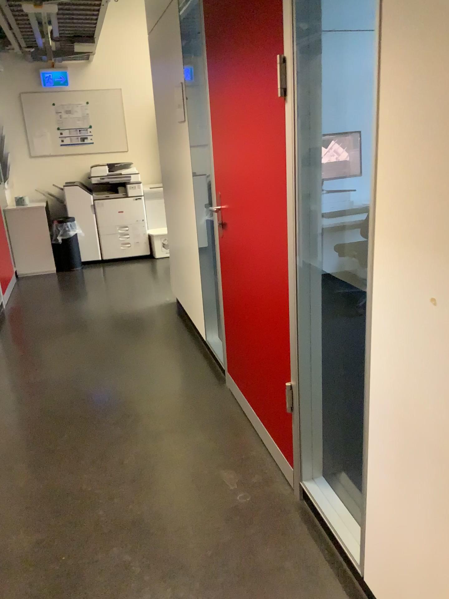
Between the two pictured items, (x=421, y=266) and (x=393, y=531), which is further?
(x=393, y=531)

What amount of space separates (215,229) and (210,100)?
26.4 inches

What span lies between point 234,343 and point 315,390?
0.85m

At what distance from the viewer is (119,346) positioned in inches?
139

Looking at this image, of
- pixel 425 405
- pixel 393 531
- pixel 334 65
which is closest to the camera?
pixel 425 405

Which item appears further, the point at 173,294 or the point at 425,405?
the point at 173,294

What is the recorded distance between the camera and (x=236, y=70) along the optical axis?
1.99m

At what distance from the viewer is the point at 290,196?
162 cm

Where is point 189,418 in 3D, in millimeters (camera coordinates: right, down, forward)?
(-178, 658, 2590)

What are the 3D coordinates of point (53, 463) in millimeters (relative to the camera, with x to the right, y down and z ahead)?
(-783, 785, 2283)

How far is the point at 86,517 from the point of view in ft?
6.38

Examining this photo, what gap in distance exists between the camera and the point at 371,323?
126cm

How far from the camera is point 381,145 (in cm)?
111

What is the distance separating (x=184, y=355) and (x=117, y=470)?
1.18m

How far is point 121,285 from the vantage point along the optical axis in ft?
16.2

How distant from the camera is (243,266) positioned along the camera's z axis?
7.48 feet

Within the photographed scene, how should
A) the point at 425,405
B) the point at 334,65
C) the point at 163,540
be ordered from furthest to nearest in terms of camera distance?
the point at 163,540, the point at 334,65, the point at 425,405

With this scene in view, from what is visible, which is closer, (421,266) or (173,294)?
(421,266)

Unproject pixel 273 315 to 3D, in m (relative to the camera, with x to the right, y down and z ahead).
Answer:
(0.20, 0.09, 2.00)

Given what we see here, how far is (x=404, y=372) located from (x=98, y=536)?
4.41 ft

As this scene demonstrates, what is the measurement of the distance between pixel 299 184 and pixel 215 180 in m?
0.96

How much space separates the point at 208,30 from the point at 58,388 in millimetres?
2109

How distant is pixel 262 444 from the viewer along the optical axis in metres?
2.34
